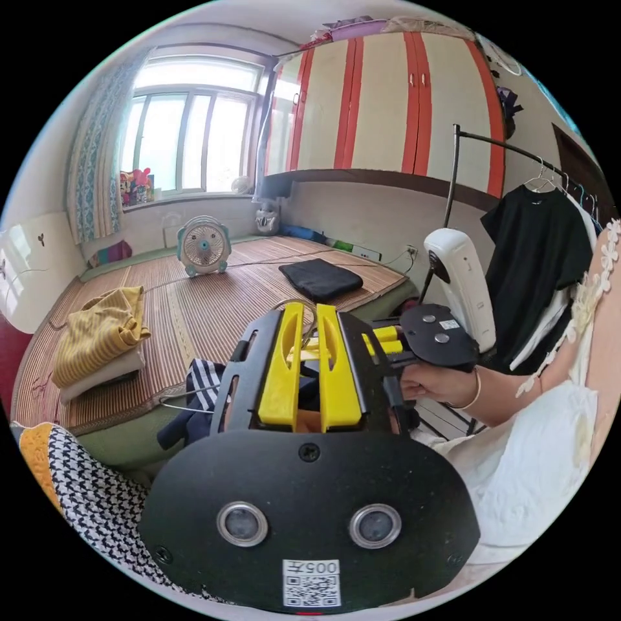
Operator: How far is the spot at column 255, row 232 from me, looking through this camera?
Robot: About 181.6 cm.
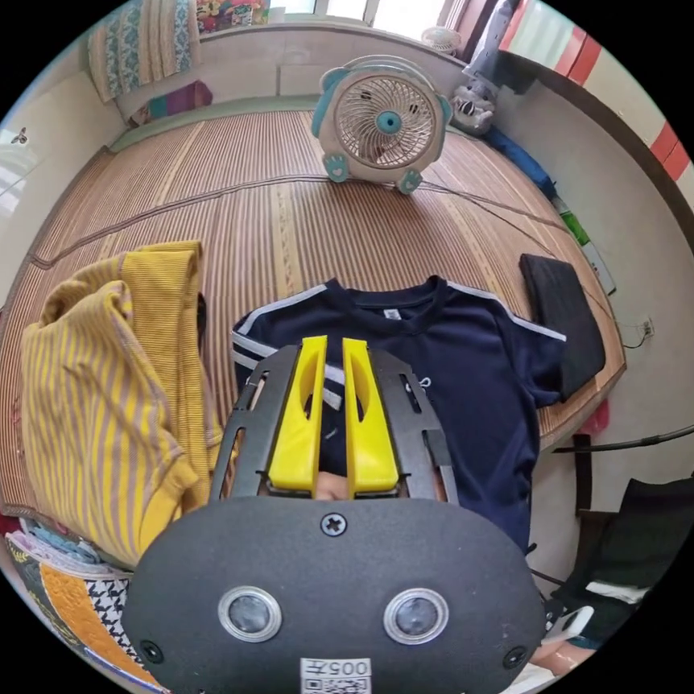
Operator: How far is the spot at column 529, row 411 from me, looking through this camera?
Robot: About 32.1 cm.
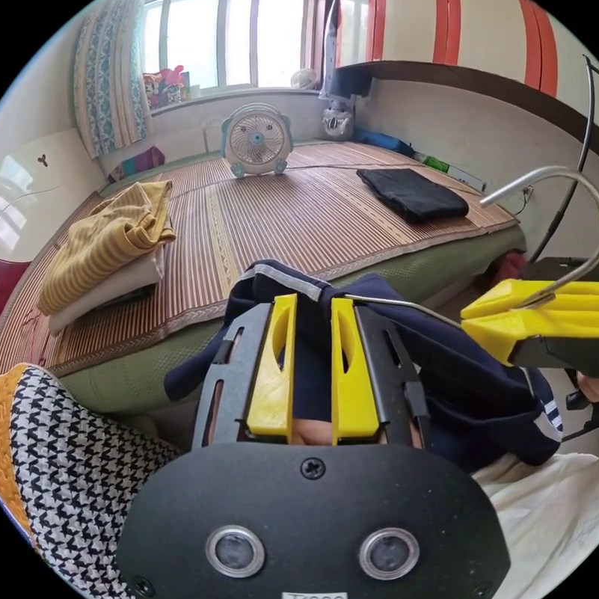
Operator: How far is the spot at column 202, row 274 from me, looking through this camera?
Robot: About 37.9 cm.
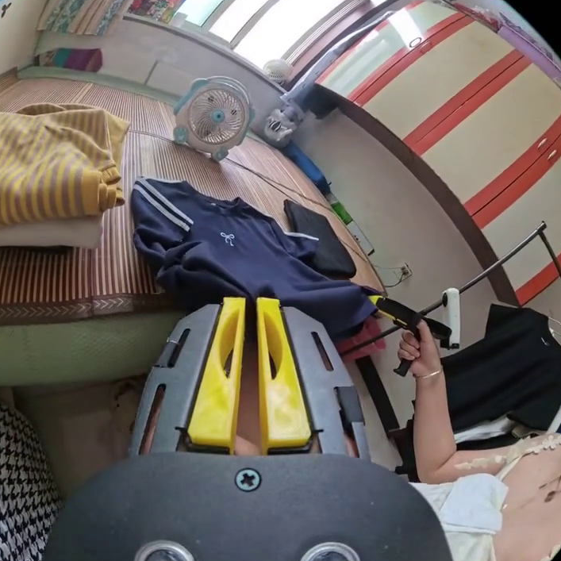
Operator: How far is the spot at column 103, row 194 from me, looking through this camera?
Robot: About 19.5 cm.
